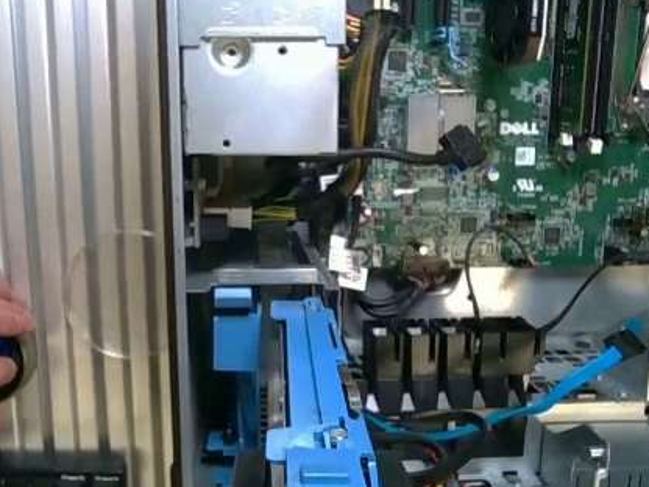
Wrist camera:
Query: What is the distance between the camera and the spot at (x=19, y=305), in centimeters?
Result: 40.3
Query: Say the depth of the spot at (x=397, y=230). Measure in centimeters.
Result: 41.7
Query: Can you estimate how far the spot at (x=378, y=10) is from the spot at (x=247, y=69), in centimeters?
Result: 10.7
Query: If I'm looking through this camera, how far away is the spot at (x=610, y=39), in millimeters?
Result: 404
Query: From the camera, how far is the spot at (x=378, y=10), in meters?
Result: 0.317
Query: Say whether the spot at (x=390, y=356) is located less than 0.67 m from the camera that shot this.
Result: Yes
